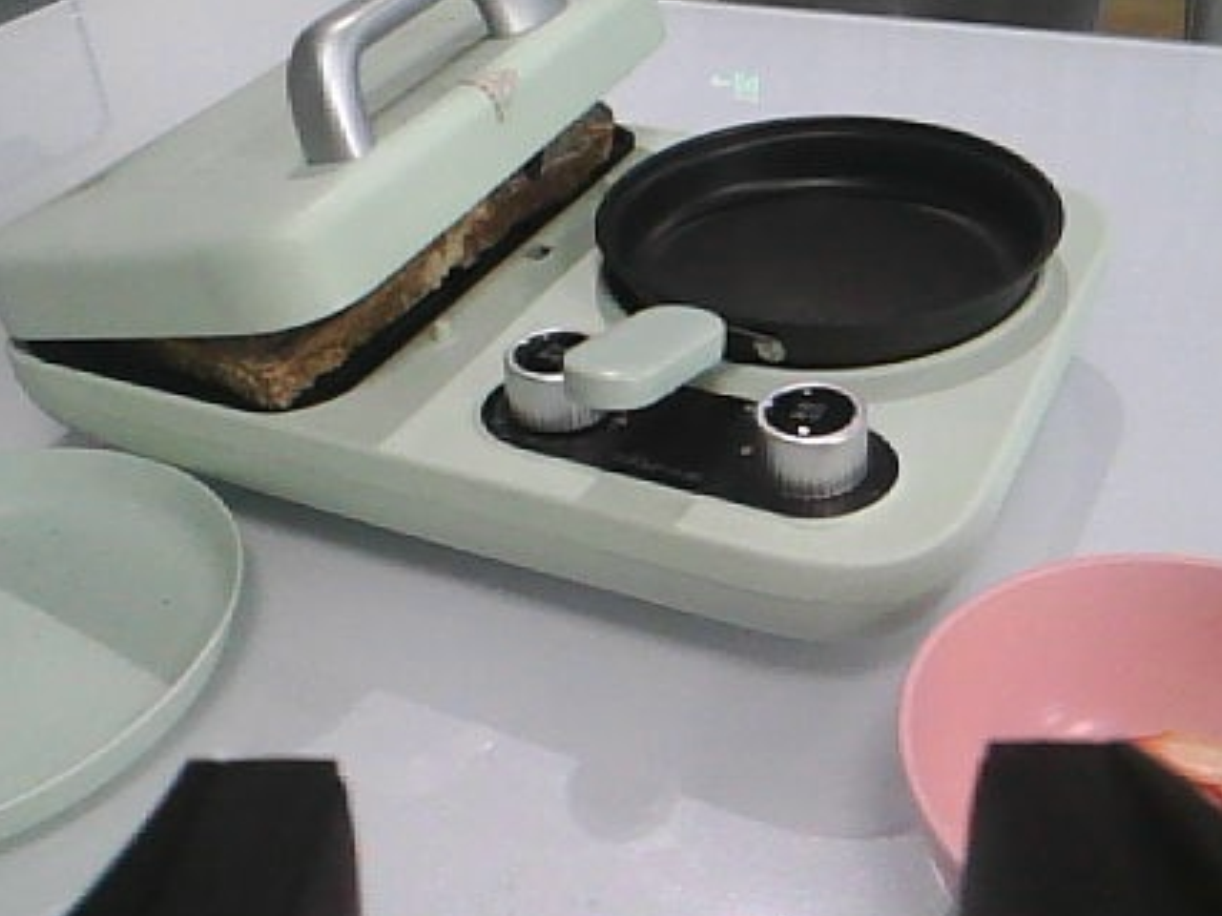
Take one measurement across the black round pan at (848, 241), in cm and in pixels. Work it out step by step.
Real span ~ 15.6 cm
Edges: (599, 243), (1054, 243)
Span in the image = 1054 - 599 = 455 px
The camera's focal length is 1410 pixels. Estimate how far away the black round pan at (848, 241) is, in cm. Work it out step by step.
Depth = focal length * real span / span in the image = 1410 * 15.6 / 455 = 48.3 cm
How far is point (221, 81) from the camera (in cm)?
88.1
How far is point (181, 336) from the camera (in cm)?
45.0
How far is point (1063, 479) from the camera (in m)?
0.495
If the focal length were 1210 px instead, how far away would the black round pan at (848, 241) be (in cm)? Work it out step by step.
Depth = focal length * real span / span in the image = 1210 * 15.6 / 455 = 41.5 cm
